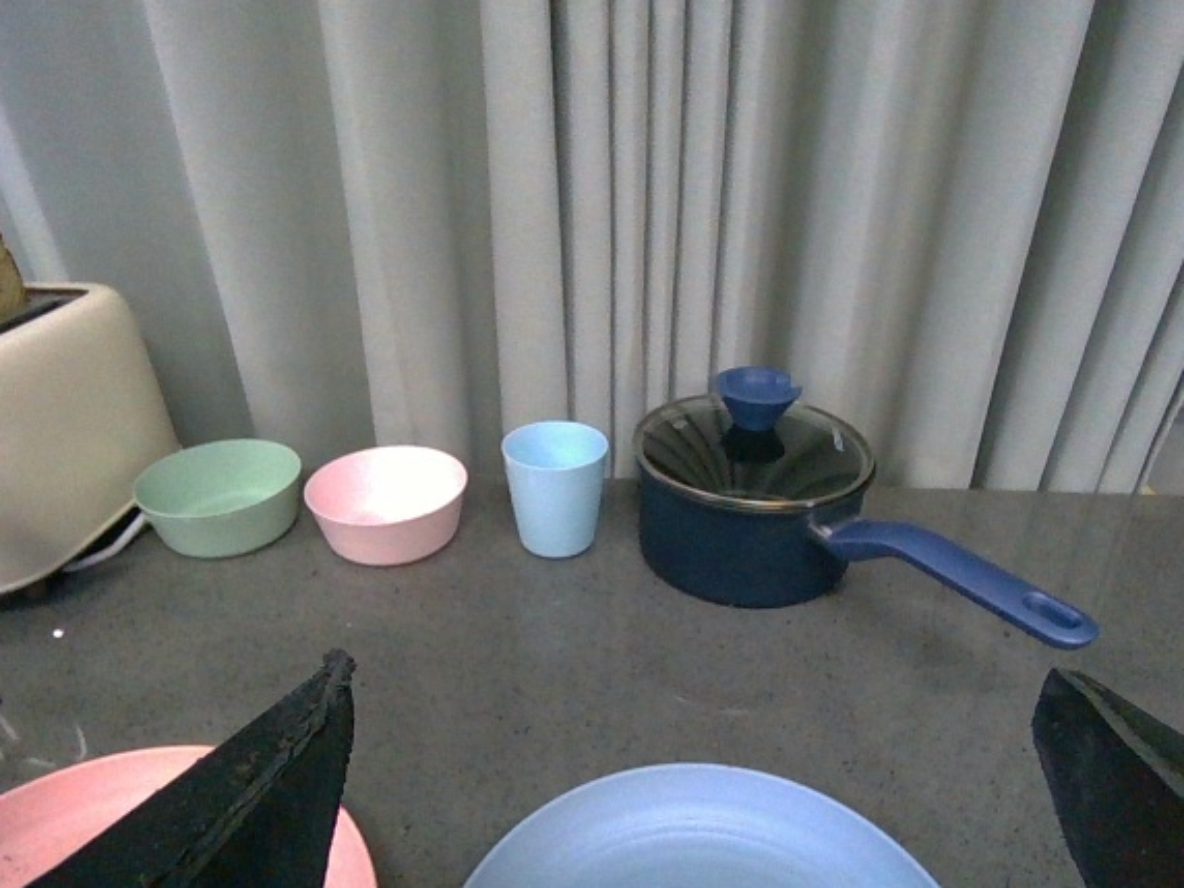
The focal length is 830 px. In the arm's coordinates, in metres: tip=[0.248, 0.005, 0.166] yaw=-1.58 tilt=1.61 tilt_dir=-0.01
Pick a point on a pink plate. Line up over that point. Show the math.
Pink plate: pixel (27, 829)
Spot straight below the gripper: below the image
Error right in the image ≈ -0.281 m
Error up in the image ≈ 0.177 m
Image right, in the arm's axes = (cos(yaw), sin(yaw)) = (cos(-1.58), sin(-1.58)) = (-0.009, -1.000)
Image up, in the arm's axes = (-sin(yaw), cos(yaw)) = (1.000, -0.009)
Move = error right · image right + error up · image up = -0.281 · (-0.009, -1.000) + 0.177 · (1.000, -0.009) = (0.180, 0.279) m
New position = tip + move = (0.248, 0.005) + (0.180, 0.279) = (0.428, 0.284) m
Length of the move = √(0.180² + 0.279²) = 0.332 m
Lined up before moving (within 0.02 m)? 0.332 ≥ 0.02, so no
